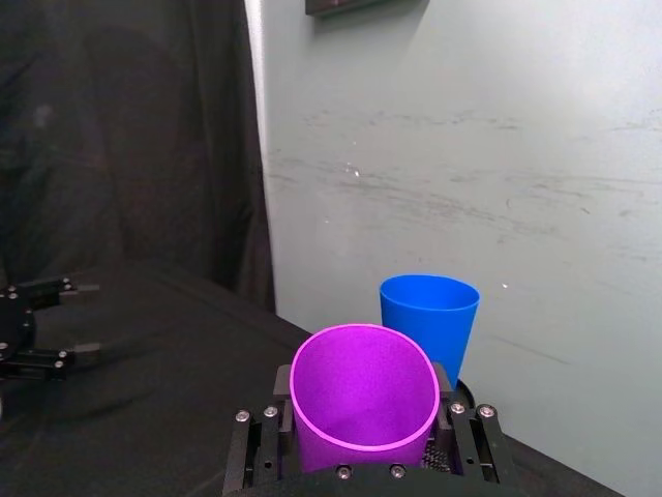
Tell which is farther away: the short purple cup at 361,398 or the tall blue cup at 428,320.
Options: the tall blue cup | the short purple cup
the tall blue cup

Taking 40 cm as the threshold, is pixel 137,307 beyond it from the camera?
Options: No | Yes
Yes

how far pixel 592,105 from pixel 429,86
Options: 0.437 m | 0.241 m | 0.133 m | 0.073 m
0.241 m

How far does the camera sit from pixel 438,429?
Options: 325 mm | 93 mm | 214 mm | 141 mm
141 mm

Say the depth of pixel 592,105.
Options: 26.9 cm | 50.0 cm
50.0 cm

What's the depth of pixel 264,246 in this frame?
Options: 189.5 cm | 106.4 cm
106.4 cm

